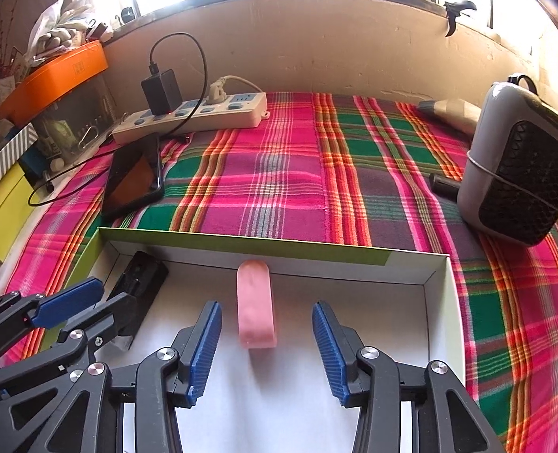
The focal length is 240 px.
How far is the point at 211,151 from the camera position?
0.258 metres

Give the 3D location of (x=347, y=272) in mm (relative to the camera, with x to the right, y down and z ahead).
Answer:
(41, 27, 139)

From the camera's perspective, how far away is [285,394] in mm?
107

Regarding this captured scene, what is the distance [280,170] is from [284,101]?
0.643ft

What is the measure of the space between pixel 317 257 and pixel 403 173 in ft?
0.512

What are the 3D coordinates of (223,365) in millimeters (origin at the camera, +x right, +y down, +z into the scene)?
(-31, 78, 118)

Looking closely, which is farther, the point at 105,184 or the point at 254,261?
the point at 105,184

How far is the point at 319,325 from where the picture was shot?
0.326ft

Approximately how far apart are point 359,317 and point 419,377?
7.1 cm

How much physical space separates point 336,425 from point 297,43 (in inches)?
19.31

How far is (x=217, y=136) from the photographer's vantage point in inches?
11.28

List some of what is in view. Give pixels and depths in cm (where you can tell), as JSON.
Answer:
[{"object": "grey heater", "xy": [523, 162]}, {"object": "black phone", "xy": [134, 176], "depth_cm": 23.6}, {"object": "white power strip", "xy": [230, 118], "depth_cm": 28.9}, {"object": "pink eraser-like block", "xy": [255, 309], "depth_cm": 11.7}]

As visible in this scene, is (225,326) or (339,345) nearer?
(339,345)

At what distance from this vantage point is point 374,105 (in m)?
0.341

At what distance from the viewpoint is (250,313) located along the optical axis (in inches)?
4.57

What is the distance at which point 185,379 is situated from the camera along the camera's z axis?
6.3 centimetres

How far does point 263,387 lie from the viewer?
109mm

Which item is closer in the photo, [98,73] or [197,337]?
[197,337]
